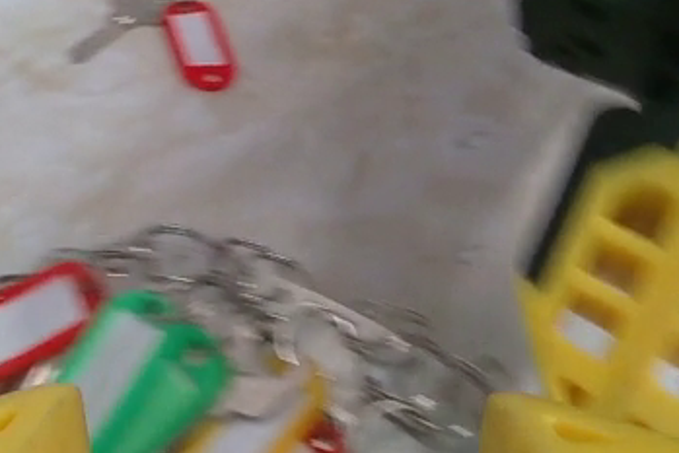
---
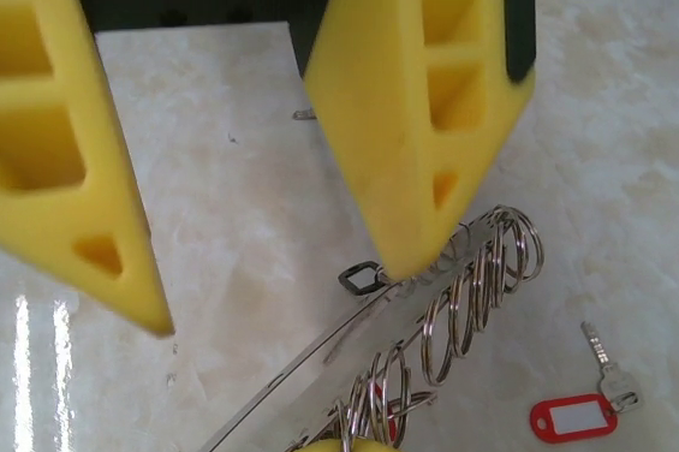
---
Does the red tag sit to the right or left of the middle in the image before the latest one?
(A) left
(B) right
(A)

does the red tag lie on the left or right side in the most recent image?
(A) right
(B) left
(A)

